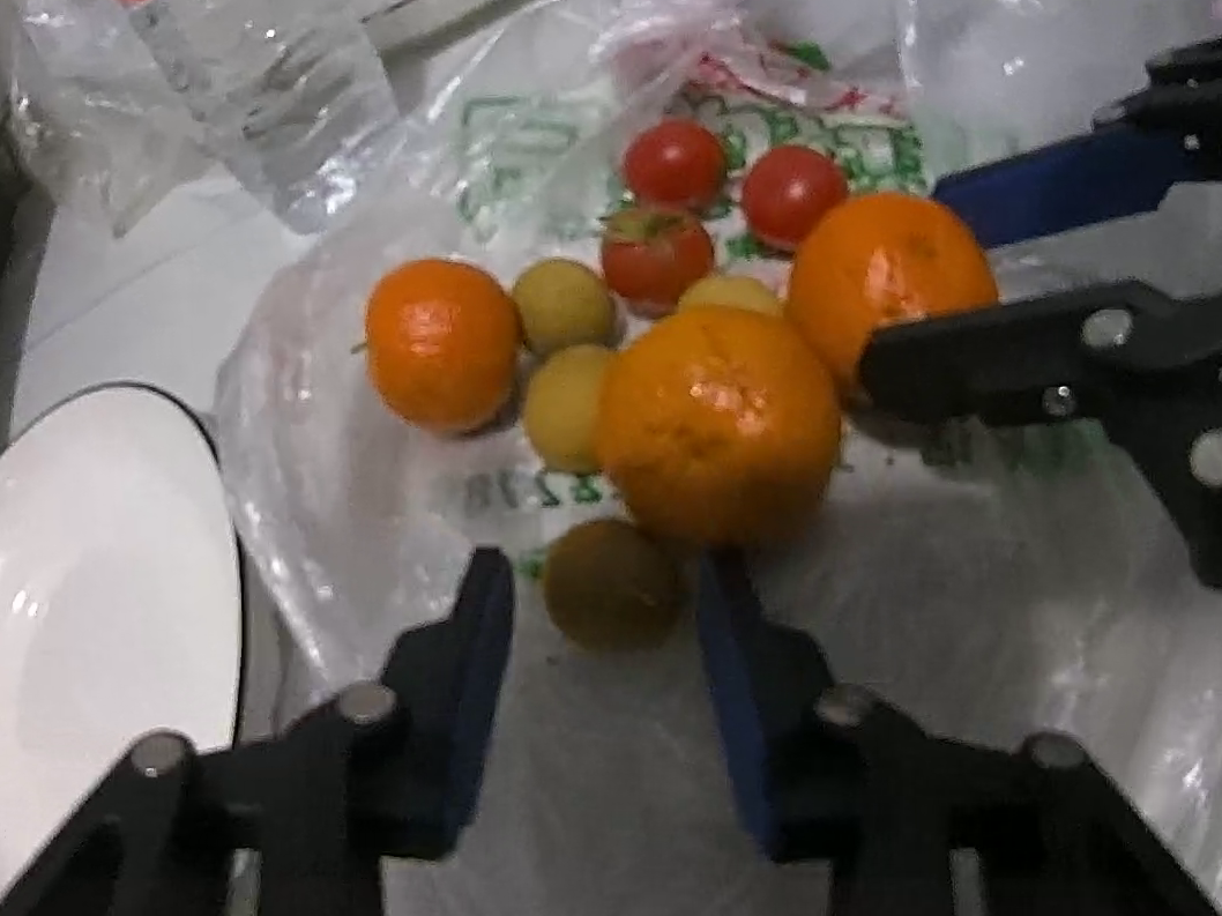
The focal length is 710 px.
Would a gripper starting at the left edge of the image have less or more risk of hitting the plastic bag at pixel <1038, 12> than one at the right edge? less
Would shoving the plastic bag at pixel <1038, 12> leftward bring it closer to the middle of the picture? yes
